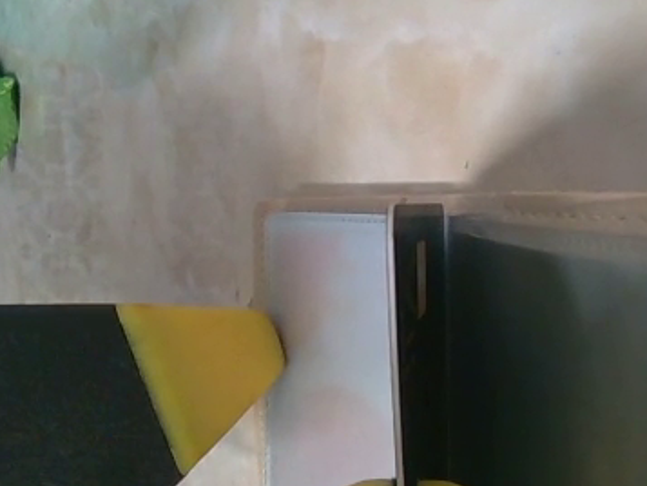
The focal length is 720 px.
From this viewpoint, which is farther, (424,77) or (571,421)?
(424,77)

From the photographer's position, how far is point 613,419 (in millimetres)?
96

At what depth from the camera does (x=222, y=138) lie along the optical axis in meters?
0.218

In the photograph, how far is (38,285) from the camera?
432 mm

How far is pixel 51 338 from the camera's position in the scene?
138 mm

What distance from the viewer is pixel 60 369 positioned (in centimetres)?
13.7

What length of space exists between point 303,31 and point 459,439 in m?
0.106

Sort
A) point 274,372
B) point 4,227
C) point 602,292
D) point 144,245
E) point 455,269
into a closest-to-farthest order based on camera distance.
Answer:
point 602,292, point 455,269, point 274,372, point 144,245, point 4,227

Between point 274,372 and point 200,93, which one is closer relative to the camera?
point 274,372

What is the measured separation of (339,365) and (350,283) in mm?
18

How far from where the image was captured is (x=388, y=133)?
5.90 inches

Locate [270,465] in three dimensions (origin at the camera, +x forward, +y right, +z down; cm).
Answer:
(18.3, -1.3, 5.7)

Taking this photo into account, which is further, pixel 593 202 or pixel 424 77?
pixel 424 77

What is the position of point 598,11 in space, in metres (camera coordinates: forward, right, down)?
(0.105, 0.042, -0.035)

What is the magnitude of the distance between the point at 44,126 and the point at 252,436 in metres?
0.258

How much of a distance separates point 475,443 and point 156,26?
196 mm

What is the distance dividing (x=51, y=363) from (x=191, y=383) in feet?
0.084

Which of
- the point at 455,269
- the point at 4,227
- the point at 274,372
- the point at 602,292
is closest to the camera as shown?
the point at 602,292

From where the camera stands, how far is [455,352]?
0.122 metres

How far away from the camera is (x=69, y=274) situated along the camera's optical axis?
373mm

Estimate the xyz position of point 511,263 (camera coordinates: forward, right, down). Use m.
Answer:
(0.112, 0.030, 0.003)

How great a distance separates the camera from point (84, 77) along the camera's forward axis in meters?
0.332

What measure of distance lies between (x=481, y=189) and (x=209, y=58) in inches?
4.82
